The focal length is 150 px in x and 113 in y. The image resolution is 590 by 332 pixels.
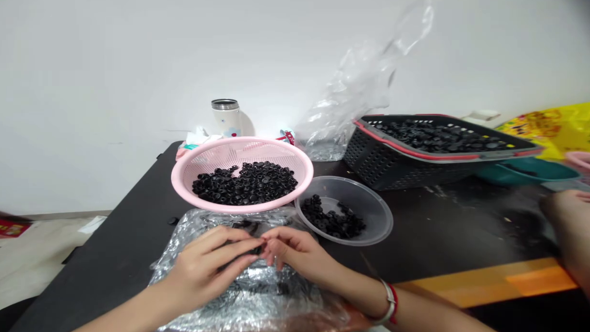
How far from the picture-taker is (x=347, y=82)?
0.354 meters

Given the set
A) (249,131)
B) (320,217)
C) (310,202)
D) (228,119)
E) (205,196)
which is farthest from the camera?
(249,131)

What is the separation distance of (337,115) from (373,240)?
409 millimetres

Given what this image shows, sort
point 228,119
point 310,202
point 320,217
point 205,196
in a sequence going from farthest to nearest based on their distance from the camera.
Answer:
point 228,119
point 310,202
point 320,217
point 205,196

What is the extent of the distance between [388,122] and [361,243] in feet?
1.480

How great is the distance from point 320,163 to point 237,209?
34.6 cm

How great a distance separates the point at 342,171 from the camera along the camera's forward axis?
497mm

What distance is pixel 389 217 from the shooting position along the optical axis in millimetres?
282

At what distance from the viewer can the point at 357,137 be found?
1.445 ft

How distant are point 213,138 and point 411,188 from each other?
1.961ft

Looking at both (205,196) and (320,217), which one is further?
(320,217)

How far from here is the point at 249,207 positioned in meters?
0.243

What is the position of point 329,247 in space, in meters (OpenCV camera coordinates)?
(0.061, 0.195, 0.280)

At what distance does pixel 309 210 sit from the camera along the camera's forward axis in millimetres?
323

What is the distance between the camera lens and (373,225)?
0.959 feet

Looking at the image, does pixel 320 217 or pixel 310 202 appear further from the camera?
pixel 310 202

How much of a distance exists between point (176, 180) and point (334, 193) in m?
0.350

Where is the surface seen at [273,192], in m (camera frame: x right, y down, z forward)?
(-0.050, 0.082, 0.351)

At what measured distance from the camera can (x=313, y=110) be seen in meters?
0.398

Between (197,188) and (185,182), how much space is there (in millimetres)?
26

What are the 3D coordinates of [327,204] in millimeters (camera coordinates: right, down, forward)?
(78, 122, 377)

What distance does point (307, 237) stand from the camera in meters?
0.212
